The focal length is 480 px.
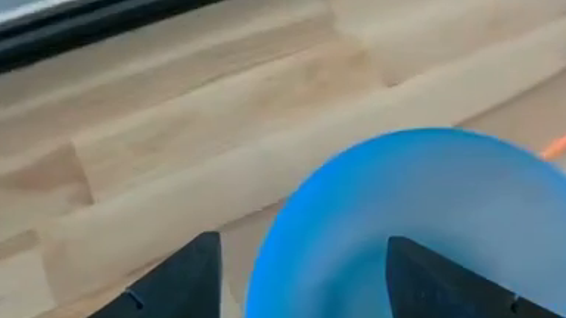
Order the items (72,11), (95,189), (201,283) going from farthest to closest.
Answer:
1. (72,11)
2. (95,189)
3. (201,283)

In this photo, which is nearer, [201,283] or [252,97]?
[201,283]

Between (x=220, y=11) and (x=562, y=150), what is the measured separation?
0.737 feet

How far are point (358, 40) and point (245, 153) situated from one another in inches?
4.12

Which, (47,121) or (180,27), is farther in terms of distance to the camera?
(180,27)

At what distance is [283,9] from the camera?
0.305 metres

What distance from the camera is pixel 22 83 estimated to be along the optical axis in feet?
0.887

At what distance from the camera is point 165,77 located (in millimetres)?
281

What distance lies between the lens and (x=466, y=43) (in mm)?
310

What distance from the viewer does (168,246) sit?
0.247 meters

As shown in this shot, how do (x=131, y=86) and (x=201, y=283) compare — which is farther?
(x=131, y=86)

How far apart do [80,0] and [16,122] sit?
8.0cm

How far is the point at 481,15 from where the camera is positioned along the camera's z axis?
1.046 ft

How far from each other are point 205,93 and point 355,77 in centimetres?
9.1

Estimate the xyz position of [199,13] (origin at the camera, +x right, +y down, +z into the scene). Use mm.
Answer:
(-52, -90, 298)

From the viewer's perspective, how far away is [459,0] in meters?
0.321

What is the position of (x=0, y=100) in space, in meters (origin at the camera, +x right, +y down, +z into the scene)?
(-0.161, -0.033, 0.265)

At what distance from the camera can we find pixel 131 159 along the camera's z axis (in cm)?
26.1

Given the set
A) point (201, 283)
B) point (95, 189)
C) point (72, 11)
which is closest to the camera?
point (201, 283)

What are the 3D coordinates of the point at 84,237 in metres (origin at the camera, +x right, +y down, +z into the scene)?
(-0.103, 0.041, 0.244)

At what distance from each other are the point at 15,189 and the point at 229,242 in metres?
0.118

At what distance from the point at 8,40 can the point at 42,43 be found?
1.8 centimetres

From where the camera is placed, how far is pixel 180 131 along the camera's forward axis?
0.270 m
